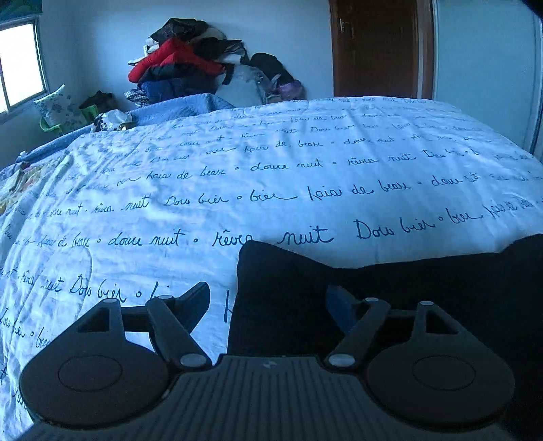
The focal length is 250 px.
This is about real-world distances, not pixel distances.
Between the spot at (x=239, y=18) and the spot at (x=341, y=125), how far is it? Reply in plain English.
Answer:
Straight-line distance, the spot at (x=341, y=125) to the spot at (x=239, y=18): 2.40 m.
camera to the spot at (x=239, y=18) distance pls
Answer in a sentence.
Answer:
The z-distance from the camera to the spot at (x=239, y=18) is 1.86 m.
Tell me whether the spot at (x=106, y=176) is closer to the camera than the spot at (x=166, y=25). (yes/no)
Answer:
Yes
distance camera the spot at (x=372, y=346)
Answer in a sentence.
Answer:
The estimated depth of the spot at (x=372, y=346) from the camera is 0.07 m.
